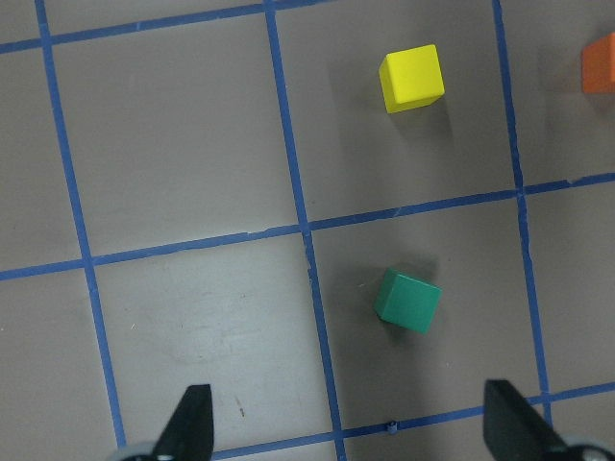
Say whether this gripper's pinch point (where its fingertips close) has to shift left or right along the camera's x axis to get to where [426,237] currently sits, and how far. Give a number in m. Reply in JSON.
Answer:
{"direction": "right", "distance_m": 0.115}

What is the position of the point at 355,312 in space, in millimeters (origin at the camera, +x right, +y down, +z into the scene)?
(48, 92, 494)

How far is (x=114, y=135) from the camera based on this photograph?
47.4 centimetres

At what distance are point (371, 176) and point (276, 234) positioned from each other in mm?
122

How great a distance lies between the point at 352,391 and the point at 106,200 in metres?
0.342

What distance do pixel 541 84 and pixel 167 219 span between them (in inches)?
17.06

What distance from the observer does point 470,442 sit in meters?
0.508

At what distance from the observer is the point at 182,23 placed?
1.539ft

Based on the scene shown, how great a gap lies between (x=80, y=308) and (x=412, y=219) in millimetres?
377

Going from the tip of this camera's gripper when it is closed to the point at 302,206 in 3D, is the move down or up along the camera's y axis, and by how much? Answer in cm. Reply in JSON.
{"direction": "up", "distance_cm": 8.3}

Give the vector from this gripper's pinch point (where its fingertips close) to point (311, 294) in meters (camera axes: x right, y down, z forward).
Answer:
(-0.012, 0.013, 0.331)

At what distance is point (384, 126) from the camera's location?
0.483 metres

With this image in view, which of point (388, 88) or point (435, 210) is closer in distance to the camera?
point (388, 88)

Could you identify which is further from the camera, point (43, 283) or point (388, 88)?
point (43, 283)

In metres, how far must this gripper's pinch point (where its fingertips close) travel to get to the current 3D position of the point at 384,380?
0.364

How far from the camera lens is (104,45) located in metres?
0.468

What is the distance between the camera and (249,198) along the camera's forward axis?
48.3 cm

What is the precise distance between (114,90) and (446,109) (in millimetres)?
356

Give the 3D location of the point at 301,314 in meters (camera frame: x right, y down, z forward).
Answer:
(-0.012, 0.094, 0.492)

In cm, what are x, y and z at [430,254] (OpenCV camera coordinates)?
(13.2, 2.7, 49.3)

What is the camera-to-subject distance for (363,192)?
0.486 metres

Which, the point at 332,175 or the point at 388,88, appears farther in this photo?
the point at 332,175

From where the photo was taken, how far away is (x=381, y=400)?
0.501m

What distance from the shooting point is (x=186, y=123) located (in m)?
0.476

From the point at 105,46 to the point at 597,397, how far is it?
671 millimetres
